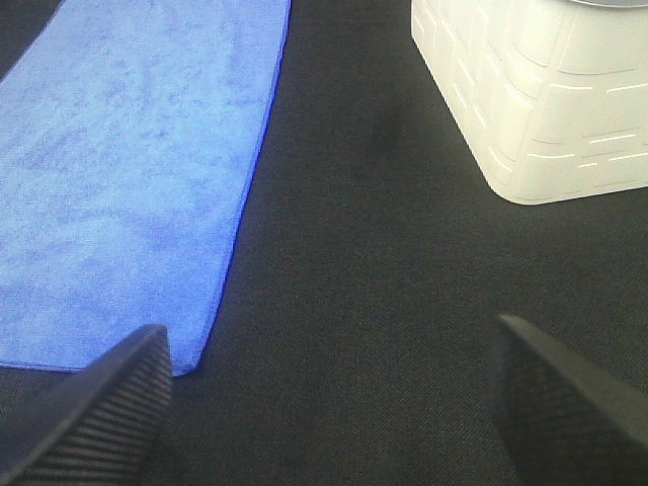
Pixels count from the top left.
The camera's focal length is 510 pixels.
Q: Let me check the distance from the spot at (397, 160) to the spot at (419, 186). [inches]
A: Approx. 1.5 in
Q: Which is nearer in depth, the spot at (465, 170) or the spot at (597, 410)?
A: The spot at (597, 410)
Q: Tell me the distance from the viewpoint to the spot at (88, 140). [inches]
A: Approx. 20.0 in
